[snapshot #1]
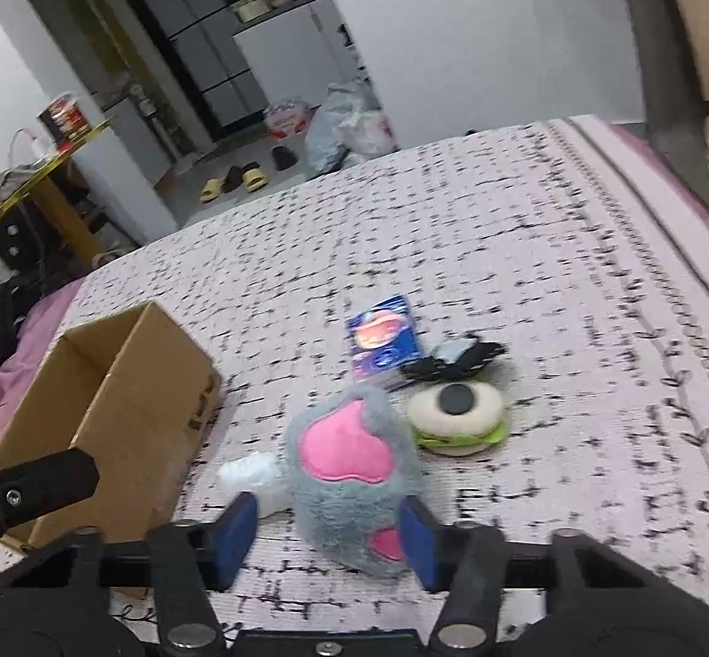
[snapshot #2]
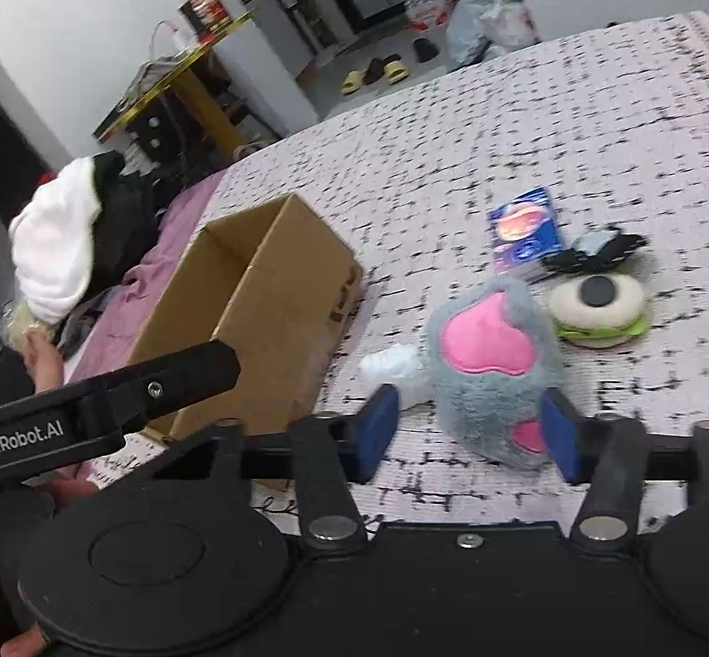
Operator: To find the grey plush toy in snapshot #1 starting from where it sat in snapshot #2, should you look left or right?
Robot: Left
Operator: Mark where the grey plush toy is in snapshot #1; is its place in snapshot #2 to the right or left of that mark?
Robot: Right
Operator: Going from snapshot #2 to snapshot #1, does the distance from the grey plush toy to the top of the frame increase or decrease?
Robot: Increase
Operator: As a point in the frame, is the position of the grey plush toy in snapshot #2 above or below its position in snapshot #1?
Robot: Above
